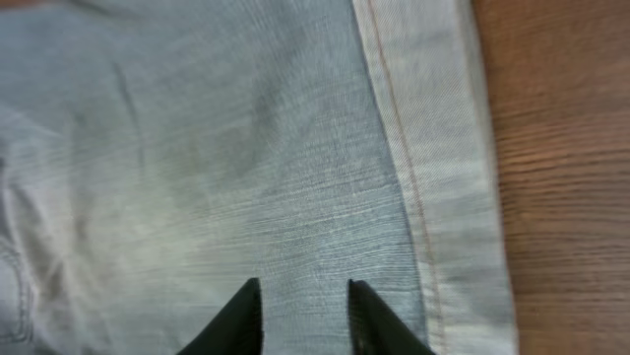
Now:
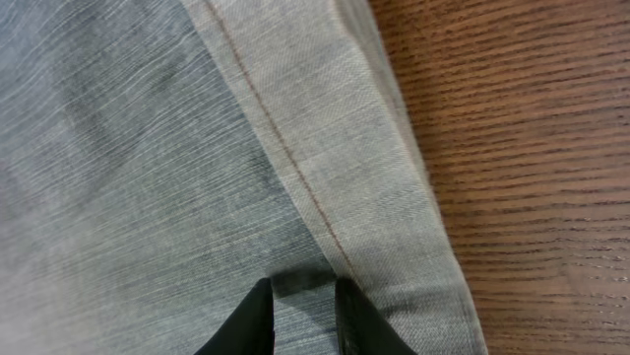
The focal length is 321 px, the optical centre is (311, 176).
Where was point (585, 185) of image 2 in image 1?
[527, 158]
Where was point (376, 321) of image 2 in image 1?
on the gripper
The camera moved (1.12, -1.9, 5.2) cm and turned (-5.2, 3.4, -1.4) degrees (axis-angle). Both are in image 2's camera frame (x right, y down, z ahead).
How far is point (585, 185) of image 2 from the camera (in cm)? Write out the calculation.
Same point in image 1: (527, 158)
Lens distortion: small
With the camera's turn undone = (527, 158) rotated by (5.2, -3.4, 1.4) degrees = (503, 135)
Shift in x = 503 - 585 = -82 px
Pixels from centre = 503 - 311 = 192 px
Depth = (focal length × move right - pixels from centre × move ahead) / shift = (321 × 1.12 - 192 × 5.2) / (-82) = (359.52 - 998.4) / (-82) = -638.88 / (-82) = 7.8 cm
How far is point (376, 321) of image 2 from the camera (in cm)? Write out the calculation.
Same point in image 1: it moves with the camera, so can't triangulate
Estimated depth ≈ 6.6 cm
